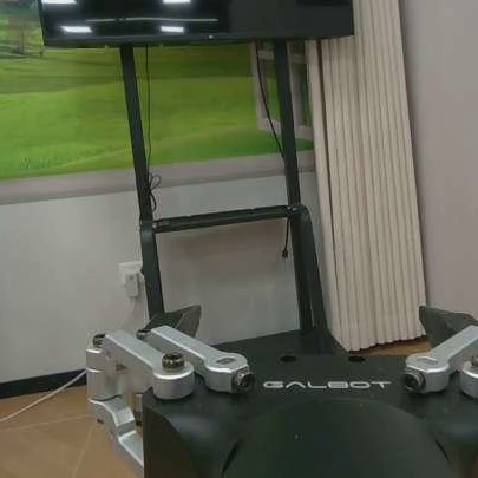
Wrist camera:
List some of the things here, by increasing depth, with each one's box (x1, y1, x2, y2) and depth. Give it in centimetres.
1. white power plug: [119, 261, 143, 299]; 165.3 cm
2. black tv stand: [120, 40, 330, 338]; 171.1 cm

